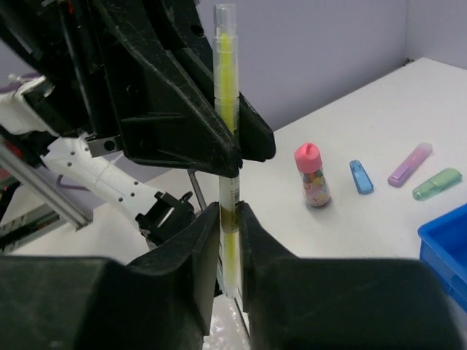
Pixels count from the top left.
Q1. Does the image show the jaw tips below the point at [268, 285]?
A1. No.

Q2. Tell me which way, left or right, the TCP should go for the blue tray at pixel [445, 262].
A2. Right.

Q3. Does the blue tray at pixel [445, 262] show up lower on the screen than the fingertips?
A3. Yes.

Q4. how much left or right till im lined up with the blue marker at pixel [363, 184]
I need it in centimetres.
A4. Right by 23.0 centimetres.

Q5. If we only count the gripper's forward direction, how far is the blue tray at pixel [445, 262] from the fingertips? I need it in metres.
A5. ~0.048 metres.

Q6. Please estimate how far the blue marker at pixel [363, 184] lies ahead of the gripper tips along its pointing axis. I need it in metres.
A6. ~0.240 metres.

